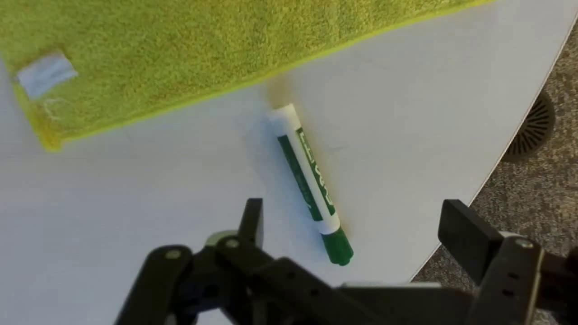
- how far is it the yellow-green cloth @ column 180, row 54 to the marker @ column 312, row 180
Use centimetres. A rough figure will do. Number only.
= 12
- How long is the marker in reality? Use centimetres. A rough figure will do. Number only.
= 12
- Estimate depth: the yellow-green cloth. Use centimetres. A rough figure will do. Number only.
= 21
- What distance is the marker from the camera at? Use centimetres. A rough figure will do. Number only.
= 22
